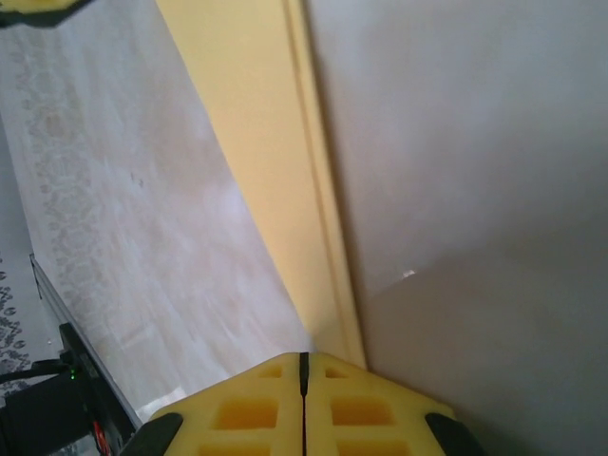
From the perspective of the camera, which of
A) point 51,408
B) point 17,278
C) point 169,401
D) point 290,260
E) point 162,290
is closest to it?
point 290,260

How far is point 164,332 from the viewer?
0.582 feet

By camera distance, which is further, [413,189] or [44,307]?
[44,307]

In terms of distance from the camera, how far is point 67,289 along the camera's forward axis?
1.197 feet

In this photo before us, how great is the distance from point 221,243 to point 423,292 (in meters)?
0.07

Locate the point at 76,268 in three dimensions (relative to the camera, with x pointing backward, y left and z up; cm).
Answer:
(-30.8, 18.9, -3.0)

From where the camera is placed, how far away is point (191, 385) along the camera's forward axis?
167 mm

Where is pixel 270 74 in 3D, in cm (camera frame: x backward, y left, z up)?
(-8.2, 0.7, 3.5)

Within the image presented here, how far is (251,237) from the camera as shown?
104 millimetres

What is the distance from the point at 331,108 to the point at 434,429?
2.35 inches

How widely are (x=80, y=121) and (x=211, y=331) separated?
148mm

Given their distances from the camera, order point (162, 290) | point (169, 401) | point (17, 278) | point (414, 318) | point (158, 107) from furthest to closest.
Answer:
point (17, 278) → point (169, 401) → point (162, 290) → point (158, 107) → point (414, 318)

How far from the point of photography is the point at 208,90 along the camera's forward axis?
0.10 m

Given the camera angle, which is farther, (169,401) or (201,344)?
(169,401)

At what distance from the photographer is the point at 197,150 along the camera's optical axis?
0.379 ft

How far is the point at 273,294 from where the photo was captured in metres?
0.10

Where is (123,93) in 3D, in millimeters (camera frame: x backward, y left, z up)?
(-149, 72, 56)

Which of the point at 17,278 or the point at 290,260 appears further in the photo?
the point at 17,278

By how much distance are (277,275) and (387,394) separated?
0.04 metres

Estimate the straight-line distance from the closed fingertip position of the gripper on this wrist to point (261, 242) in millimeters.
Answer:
35

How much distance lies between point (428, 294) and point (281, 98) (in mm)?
51

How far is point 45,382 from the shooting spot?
1.093 feet

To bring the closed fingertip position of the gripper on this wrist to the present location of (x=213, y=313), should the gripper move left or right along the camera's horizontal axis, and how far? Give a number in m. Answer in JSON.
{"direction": "left", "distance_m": 0.033}

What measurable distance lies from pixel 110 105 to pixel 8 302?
1.825 ft

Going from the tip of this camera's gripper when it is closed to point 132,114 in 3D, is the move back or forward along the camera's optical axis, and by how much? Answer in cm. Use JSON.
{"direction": "forward", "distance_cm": 5.4}

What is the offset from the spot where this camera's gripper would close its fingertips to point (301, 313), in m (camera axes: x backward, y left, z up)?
(-0.001, 0.001, 0.015)

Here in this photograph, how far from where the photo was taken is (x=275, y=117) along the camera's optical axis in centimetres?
8.4
